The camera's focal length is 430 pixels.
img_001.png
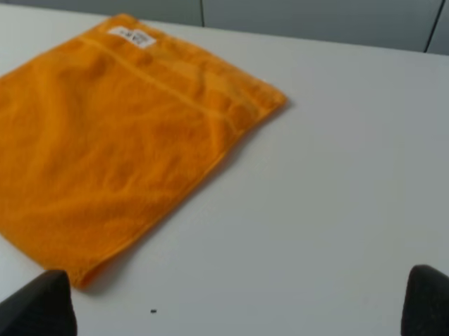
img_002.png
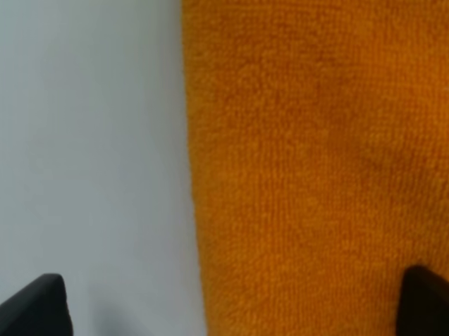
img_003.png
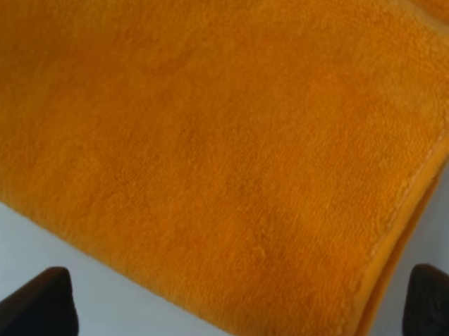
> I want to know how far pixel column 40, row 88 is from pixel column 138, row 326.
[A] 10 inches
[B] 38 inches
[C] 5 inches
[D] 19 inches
C
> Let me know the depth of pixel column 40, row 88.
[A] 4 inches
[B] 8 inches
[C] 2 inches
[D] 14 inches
B
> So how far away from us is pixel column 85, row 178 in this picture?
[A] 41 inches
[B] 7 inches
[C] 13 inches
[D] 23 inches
B
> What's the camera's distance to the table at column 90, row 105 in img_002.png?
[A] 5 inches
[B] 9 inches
A
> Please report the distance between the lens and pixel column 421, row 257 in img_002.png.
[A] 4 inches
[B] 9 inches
A
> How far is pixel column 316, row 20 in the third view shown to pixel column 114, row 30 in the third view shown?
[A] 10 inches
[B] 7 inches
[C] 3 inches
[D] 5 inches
C
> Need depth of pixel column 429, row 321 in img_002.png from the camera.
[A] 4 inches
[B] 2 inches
A
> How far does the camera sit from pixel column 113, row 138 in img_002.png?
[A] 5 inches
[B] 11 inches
A
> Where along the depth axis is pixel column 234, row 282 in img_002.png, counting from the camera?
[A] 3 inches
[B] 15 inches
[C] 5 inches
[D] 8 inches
C
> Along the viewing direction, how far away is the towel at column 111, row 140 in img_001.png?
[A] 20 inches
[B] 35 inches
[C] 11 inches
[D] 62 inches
A
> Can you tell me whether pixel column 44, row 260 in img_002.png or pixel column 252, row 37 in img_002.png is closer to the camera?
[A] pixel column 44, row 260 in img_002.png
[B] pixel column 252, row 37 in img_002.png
B
